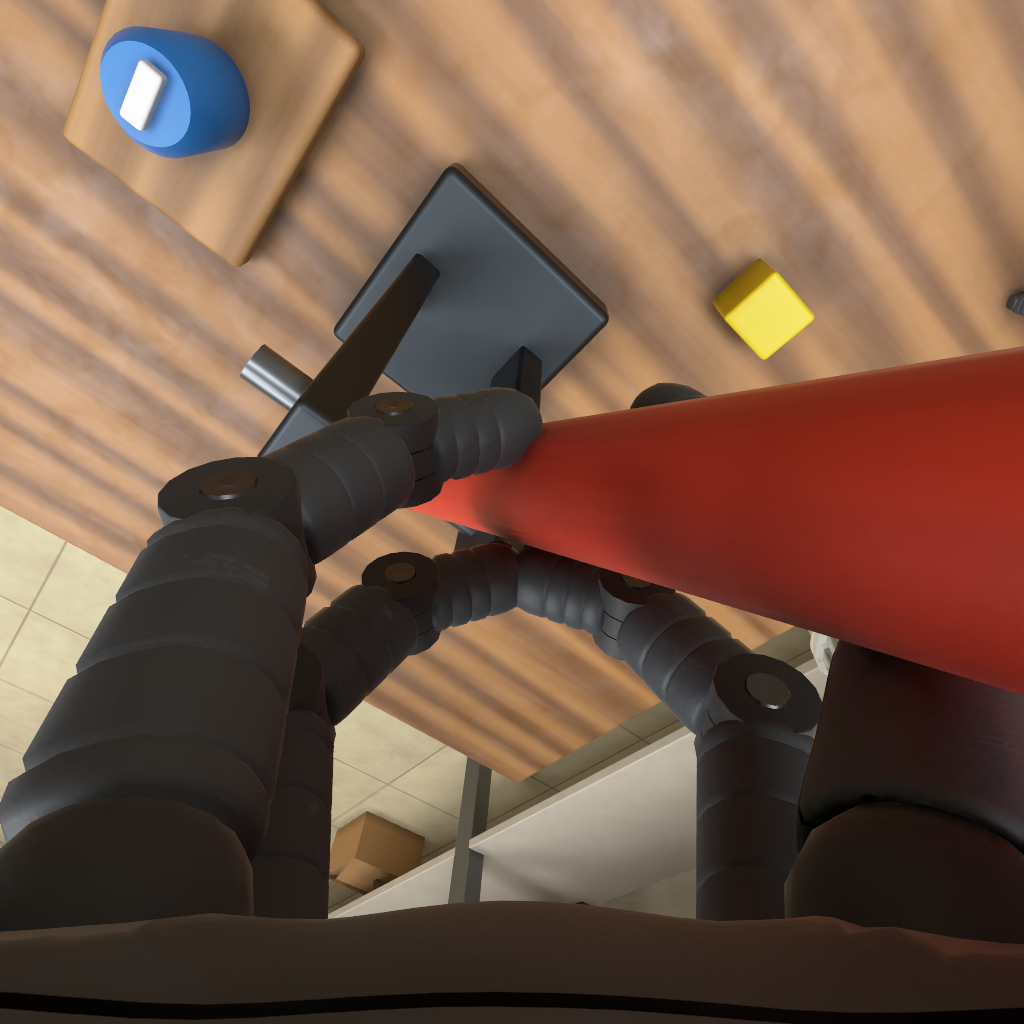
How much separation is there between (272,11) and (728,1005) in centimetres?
44.0

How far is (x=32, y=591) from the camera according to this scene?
1.81 m

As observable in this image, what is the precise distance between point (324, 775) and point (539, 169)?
388 millimetres

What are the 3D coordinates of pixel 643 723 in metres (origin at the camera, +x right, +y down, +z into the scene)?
(0.440, 0.708, 2.003)

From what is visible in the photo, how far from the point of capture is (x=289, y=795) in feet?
0.27

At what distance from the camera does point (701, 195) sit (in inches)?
15.03

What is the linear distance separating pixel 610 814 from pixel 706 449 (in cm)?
182.0

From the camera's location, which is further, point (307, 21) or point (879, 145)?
point (879, 145)

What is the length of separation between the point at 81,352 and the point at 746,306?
0.50 m

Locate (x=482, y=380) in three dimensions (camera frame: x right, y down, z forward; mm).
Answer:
(-21, -95, 432)

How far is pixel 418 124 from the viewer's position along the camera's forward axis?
36.9cm

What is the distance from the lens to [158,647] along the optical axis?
5.5 centimetres

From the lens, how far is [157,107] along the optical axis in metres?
0.30

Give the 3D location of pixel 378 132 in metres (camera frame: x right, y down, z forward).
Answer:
(-0.083, -0.236, 0.372)

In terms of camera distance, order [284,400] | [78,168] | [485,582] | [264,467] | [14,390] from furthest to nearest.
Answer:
[14,390] > [78,168] > [284,400] > [485,582] > [264,467]

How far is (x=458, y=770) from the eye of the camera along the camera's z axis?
2238 millimetres

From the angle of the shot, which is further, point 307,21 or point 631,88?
point 631,88

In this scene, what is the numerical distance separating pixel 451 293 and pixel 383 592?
322 mm

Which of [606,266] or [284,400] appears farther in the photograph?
[606,266]

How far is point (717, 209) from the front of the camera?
1.266ft

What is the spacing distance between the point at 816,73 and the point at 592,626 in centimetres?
38.3

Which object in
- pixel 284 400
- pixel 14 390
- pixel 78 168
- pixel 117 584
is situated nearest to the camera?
pixel 284 400

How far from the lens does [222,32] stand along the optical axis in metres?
0.33
